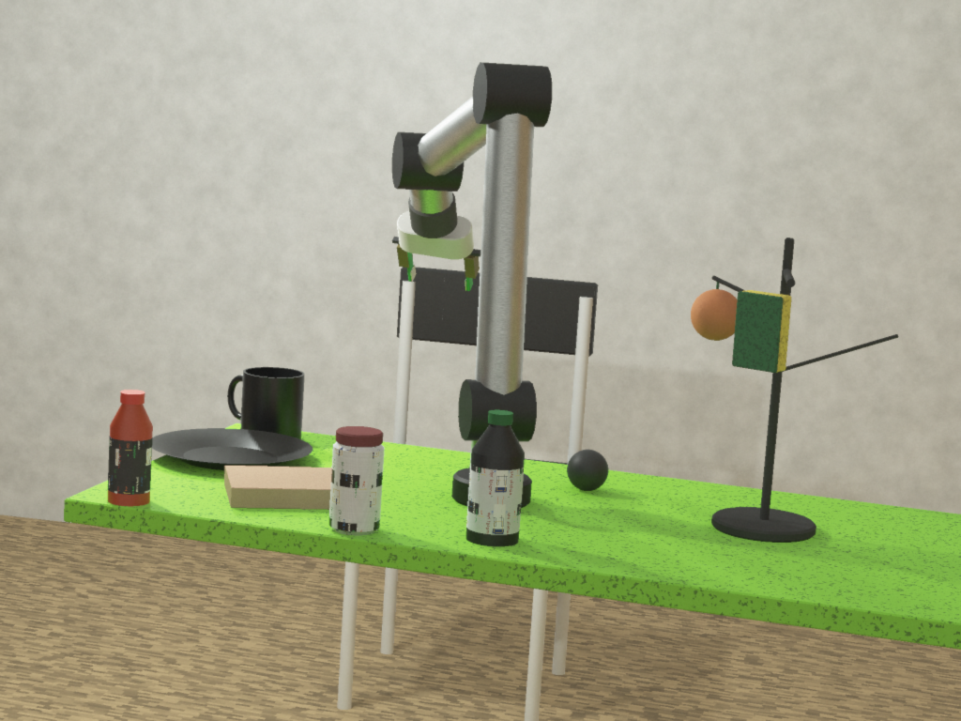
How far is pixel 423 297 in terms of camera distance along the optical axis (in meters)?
4.34

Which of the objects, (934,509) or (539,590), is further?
(934,509)

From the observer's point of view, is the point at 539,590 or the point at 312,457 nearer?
the point at 312,457

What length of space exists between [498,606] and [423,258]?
89.0 centimetres

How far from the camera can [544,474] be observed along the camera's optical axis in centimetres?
287.0

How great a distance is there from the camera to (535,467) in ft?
9.54

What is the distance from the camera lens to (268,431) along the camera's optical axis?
2938 millimetres

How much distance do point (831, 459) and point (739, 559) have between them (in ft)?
8.42

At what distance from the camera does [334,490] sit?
247.1 cm

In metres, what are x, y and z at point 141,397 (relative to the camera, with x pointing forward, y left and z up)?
(2.535, 0.421, -0.046)

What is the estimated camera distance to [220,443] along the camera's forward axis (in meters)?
2.90

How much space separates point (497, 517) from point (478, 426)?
0.20 meters

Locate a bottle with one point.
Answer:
[129,452]

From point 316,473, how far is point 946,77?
2634mm

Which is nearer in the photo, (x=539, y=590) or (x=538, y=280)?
(x=539, y=590)

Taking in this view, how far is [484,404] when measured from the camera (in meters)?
2.63

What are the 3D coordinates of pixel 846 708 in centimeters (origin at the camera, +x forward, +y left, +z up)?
(430.8, -77.2, -73.3)

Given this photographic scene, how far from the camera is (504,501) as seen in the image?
2.46m
